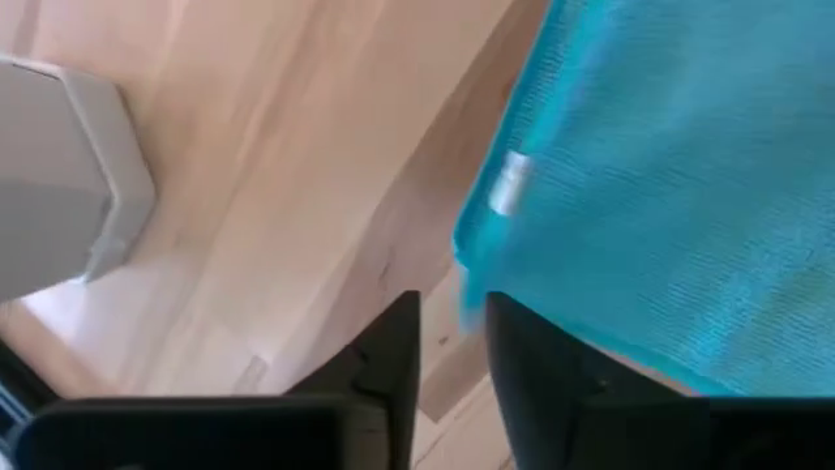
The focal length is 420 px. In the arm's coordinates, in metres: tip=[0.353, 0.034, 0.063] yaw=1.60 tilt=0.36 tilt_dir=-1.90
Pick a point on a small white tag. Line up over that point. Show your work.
Small white tag: at (510, 183)
Spot straight below the gripper: (505, 245)
Error right in the picture ~ 0.002 m
Error up in the picture ~ 0.027 m
Picture right, in the arm's axes = (cos(yaw), sin(yaw)) = (cos(1.60), sin(1.60)) = (-0.029, 1.000)
Picture up, in the arm's axes = (-sin(yaw), cos(yaw)) = (-1.000, -0.029)
Move = error right * picture right + error up * picture up = 0.002 * (-0.029, 1.000) + 0.027 * (-1.000, -0.029) = (-0.027, 0.001) m
Target = tip + move = (0.353, 0.034) + (-0.027, 0.001) = (0.326, 0.035) m
Length of the move = sqrt((-0.027)**2 + 0.001**2) = 0.027 m
Lined up to begin with (within 0.02 m)? 0.027 >= 0.02, so no
